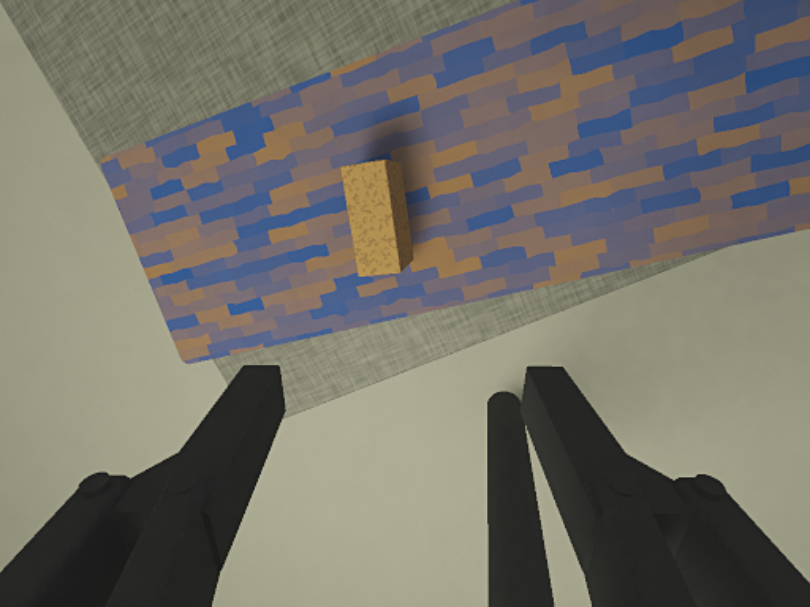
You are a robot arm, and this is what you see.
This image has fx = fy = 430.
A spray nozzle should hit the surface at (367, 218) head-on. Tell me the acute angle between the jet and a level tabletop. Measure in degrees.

90

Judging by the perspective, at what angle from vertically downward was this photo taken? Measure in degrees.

19

